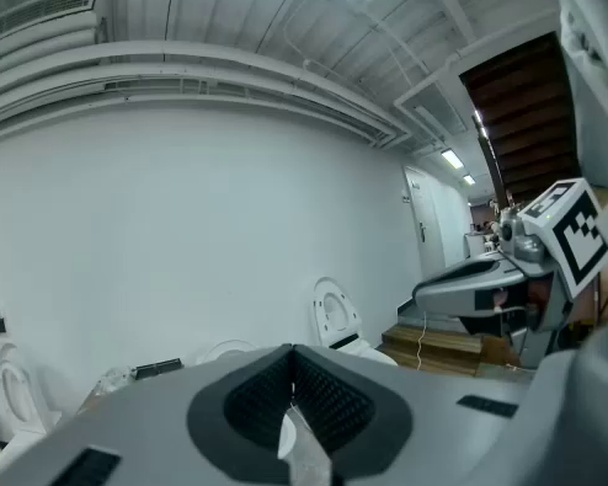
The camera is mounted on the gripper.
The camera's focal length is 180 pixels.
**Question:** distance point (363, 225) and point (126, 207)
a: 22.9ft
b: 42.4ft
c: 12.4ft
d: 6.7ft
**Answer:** d

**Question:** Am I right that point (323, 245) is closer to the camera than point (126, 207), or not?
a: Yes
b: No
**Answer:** b

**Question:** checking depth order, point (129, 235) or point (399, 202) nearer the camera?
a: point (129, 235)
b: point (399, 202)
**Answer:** a

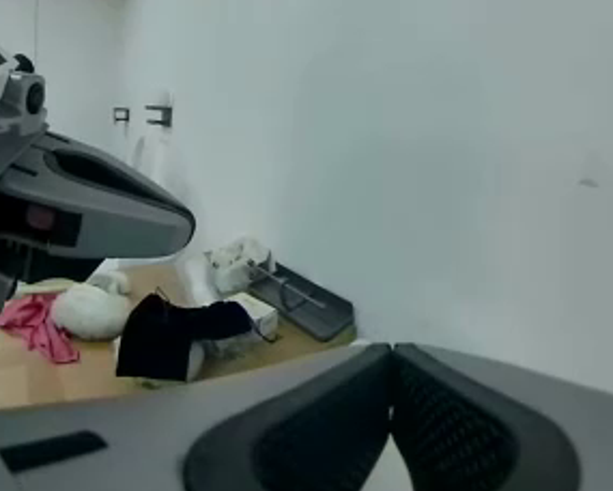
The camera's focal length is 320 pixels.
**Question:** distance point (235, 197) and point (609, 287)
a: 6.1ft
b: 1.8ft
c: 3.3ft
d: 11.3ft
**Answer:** c

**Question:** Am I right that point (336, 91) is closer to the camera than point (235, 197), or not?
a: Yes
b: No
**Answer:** a

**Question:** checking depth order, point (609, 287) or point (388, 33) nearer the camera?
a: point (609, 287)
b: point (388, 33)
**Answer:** a

